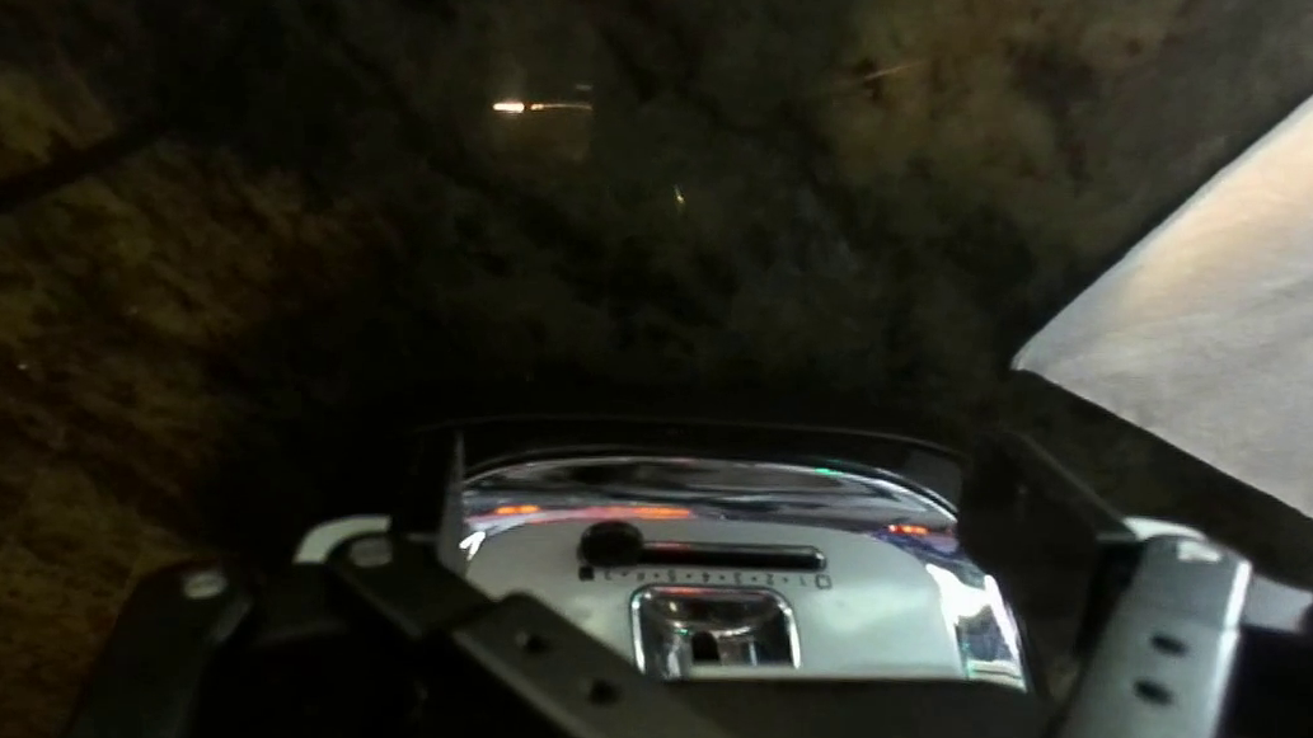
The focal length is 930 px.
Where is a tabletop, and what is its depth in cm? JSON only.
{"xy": [28, 386], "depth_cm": 24.6}
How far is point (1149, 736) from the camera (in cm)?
7.8
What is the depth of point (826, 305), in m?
0.23
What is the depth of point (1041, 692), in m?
0.19
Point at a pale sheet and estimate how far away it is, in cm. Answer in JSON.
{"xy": [1210, 323], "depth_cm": 22.8}
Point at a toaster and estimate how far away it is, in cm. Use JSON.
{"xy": [889, 621], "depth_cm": 20.0}
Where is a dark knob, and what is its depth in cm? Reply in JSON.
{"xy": [612, 545], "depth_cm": 20.5}
